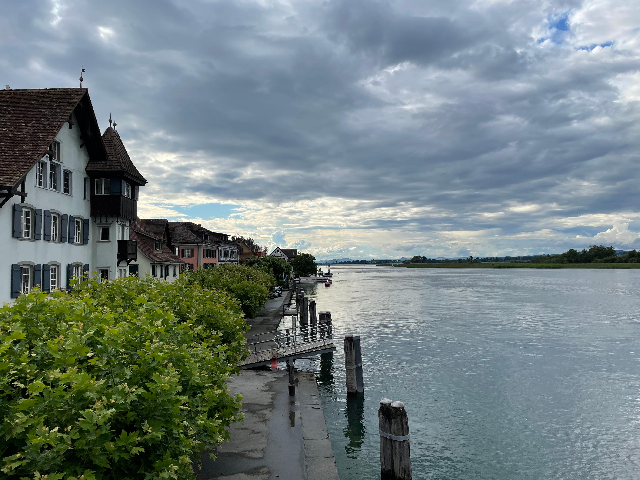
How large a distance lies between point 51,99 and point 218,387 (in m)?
24.7

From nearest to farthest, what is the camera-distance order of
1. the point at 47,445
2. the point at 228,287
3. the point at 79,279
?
the point at 47,445 → the point at 79,279 → the point at 228,287

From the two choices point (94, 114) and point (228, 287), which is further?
point (228, 287)

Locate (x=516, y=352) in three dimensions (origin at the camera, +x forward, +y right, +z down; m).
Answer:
(32.84, 15.32, 8.76)

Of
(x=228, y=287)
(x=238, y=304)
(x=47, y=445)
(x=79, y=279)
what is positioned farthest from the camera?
(x=228, y=287)

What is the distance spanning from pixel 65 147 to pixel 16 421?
84.9ft

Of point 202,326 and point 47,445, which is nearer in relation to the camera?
point 47,445

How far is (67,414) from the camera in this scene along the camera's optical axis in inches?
205

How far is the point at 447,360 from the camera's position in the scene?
30.5 m

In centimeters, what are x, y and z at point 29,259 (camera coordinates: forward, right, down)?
(2250, -1547, 102)

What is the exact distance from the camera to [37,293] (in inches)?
332

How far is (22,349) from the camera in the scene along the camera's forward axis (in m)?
6.32

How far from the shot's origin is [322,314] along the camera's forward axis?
3183 cm

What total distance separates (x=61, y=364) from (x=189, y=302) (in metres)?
8.48

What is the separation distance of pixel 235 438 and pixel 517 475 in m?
9.87

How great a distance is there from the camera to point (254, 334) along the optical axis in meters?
32.9

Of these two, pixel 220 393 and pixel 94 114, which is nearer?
pixel 220 393

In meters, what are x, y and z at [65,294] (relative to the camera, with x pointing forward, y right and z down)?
(11.02, -6.65, 1.41)

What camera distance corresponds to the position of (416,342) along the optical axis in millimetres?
36938

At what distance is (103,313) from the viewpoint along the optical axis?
860 cm

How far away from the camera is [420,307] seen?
213ft

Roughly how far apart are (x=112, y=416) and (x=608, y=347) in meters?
39.9

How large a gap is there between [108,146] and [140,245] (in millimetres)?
14694
